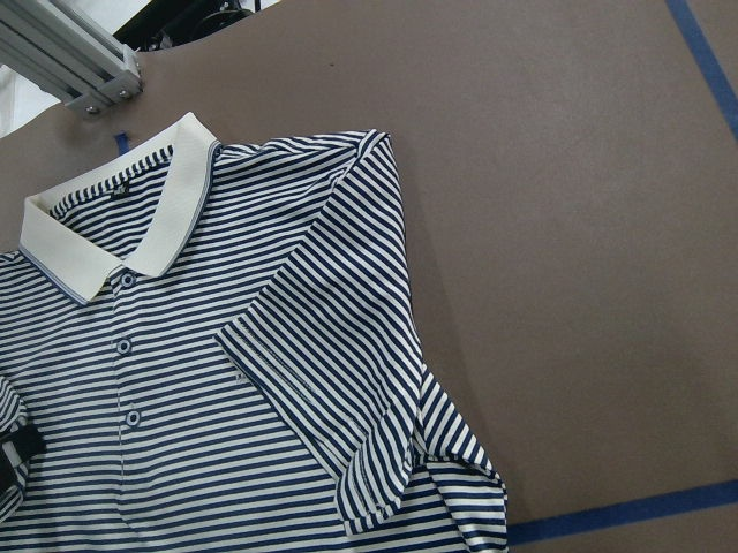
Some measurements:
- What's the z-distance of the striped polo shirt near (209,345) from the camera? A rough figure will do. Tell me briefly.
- That's 14 in.
